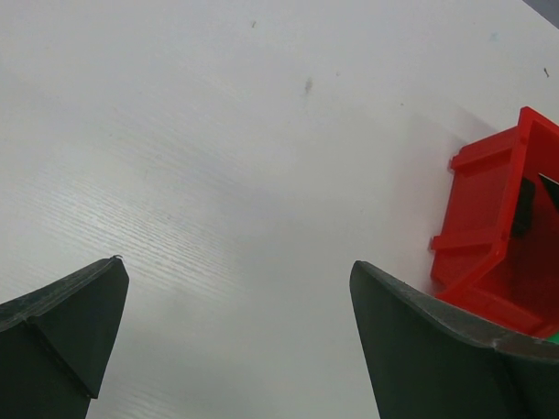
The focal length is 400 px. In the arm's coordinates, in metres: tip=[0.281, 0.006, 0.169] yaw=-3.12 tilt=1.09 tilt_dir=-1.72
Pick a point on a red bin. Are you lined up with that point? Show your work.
Red bin: at (522, 280)
Spot straight below the gripper: (179, 282)
Offset right in the image ≈ 0.345 m
Offset up in the image ≈ 0.006 m
Image right, in the arm's axes = (cos(yaw), sin(yaw)) = (cos(-3.12), sin(-3.12)) = (-1.000, -0.022)
Image up, in the arm's axes = (-sin(yaw), cos(yaw)) = (0.022, -1.000)
Move = offset right * image right + offset up * image up = 0.345 * (-1.000, -0.022) + 0.006 * (0.022, -1.000) = (-0.345, -0.014) m
Target = tip + move = (0.281, 0.006) + (-0.345, -0.014) = (-0.064, -0.008) m
Distance to move = sqrt((-0.345)^2 + (-0.014)^2) = 0.345 m
Lined up (within 0.02 m)? 0.345 >= 0.02, so no
